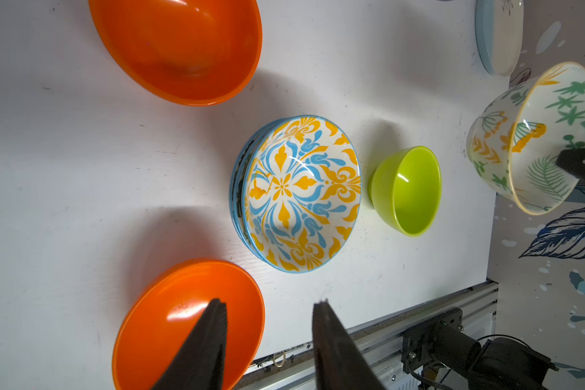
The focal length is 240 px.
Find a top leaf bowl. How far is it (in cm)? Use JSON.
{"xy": [302, 183], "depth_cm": 24.2}
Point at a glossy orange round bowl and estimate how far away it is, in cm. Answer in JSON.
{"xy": [179, 24], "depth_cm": 19.5}
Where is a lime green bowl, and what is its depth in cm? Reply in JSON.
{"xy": [405, 181], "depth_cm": 34.4}
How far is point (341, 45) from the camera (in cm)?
30.1
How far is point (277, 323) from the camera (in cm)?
28.2
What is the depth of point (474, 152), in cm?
23.0
